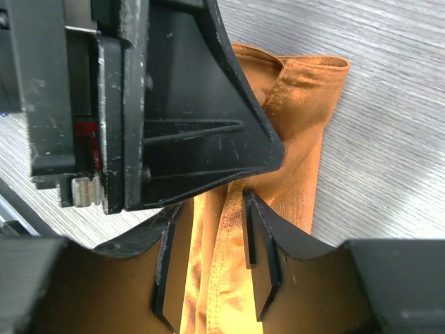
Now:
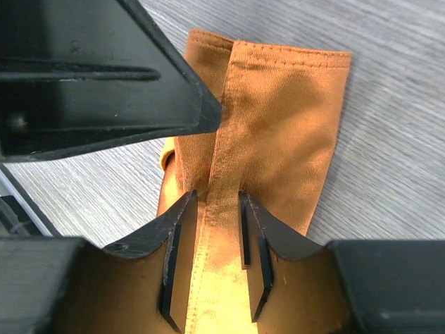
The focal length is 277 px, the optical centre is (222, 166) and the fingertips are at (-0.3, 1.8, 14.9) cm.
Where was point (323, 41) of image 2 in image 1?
[328, 48]
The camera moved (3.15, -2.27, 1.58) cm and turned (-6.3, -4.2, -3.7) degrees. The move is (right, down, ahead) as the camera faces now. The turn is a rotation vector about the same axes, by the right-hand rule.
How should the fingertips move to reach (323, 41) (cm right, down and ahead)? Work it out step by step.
Same point in image 1: (328, 48)
Lens distortion: small
Without the rotation = (328, 48) rotated by (6.3, 4.2, 3.7) degrees = (368, 14)
Parallax in x = 368 - 323 = 45 px
Pixels from centre = 368 - 222 = 146 px
Depth = (focal length * move right - pixels from centre * move ahead) / parallax = (277 * 3.15 - 146 * 1.58) / 45 = (872.55 - 230.68) / 45 = 641.87 / 45 = 14.3 cm
Right of the camera = (x - centre x) * depth / focal length = (323 - 222) * 14.3 / 277 = 5.2 cm
Down from the camera = (y - centre y) * depth / focal length = (41 - 166) * 14.3 / 277 = -6.5 cm
Offset = (right, down, depth) - fingertips = (5.2, -6.5, 14.3) - (-0.3, 1.8, 14.9) = (5.5, -8.3, -0.6) cm
Between the fingers? no
